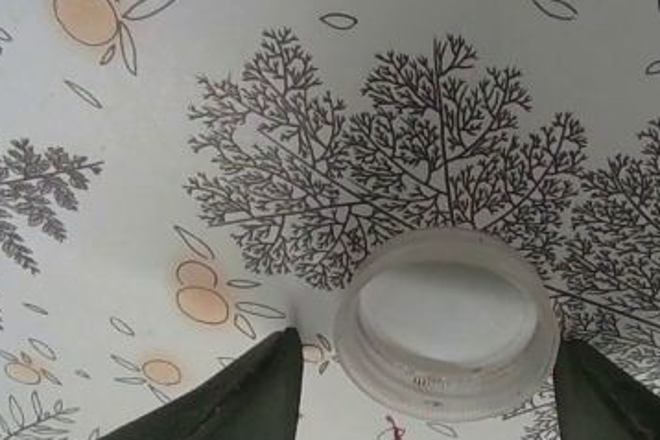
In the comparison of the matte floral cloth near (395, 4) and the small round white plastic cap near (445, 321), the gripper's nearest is the small round white plastic cap.
